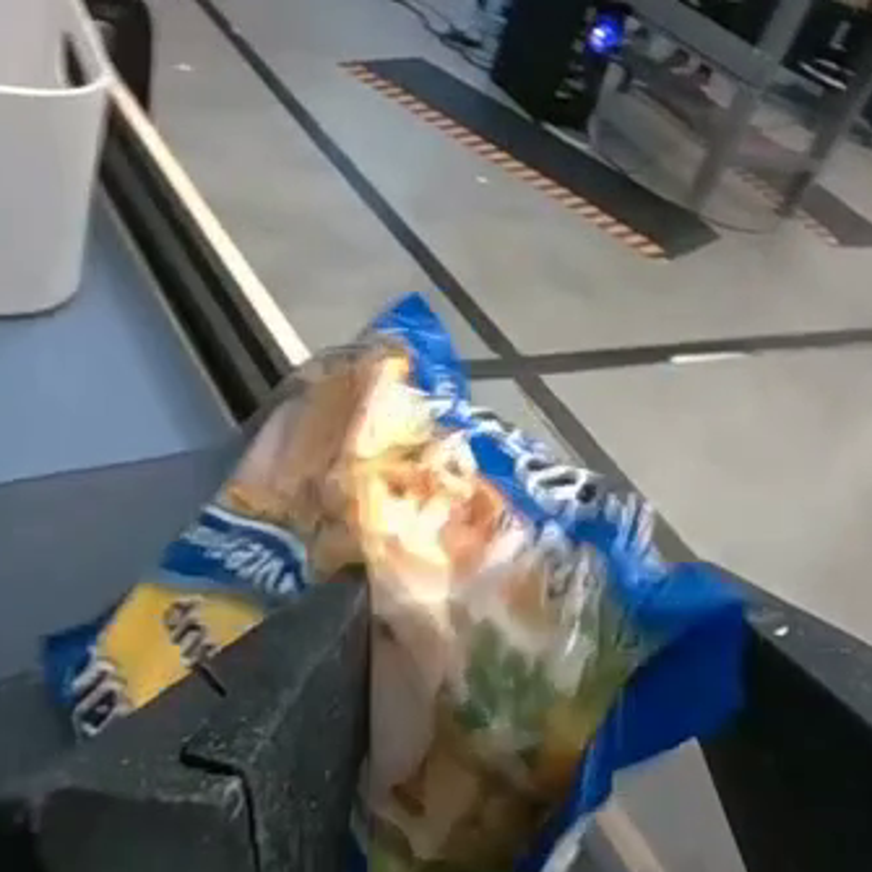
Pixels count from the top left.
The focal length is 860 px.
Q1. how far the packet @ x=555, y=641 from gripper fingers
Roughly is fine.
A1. 1 cm.

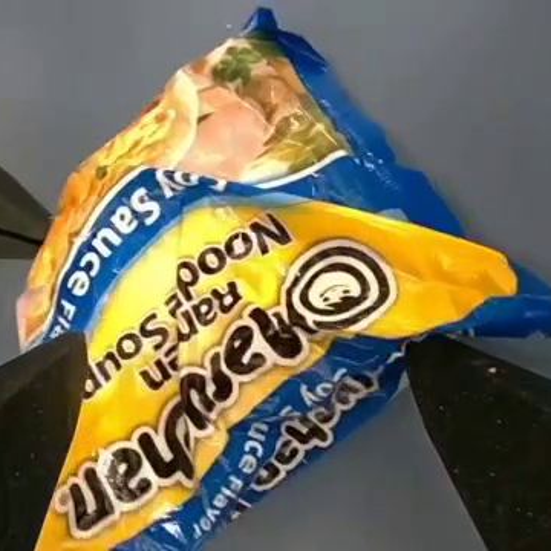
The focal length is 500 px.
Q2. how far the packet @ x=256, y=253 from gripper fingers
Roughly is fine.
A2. 2 cm.

